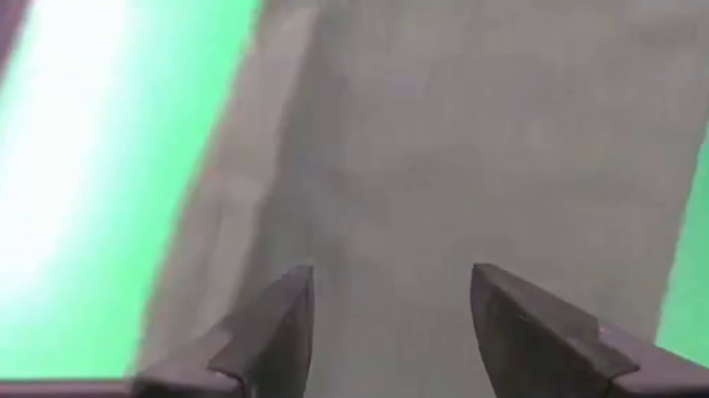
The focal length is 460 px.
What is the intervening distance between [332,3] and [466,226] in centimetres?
11.3

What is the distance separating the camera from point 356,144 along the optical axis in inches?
7.40

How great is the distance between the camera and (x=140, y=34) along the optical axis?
20.7 centimetres

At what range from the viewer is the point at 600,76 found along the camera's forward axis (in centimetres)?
18.5

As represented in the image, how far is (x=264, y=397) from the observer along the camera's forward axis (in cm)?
6.2

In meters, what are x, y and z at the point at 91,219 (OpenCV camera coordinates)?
(-0.112, 0.009, 0.191)

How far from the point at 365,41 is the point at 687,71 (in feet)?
0.426

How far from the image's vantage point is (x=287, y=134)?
191 millimetres

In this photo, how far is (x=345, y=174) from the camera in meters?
0.186

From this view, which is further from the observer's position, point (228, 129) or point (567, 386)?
point (228, 129)

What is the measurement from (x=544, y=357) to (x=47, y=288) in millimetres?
195

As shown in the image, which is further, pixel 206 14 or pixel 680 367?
pixel 206 14

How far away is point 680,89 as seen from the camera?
0.183 m

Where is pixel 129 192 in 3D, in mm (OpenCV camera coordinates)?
(-96, -3, 192)

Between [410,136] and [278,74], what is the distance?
0.206 ft

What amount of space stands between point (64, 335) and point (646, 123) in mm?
248

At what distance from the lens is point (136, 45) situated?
0.206m

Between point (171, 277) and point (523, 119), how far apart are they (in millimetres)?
155

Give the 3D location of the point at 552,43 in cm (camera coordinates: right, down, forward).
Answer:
(8.1, -6.4, 19.0)

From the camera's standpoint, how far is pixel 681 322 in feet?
0.548
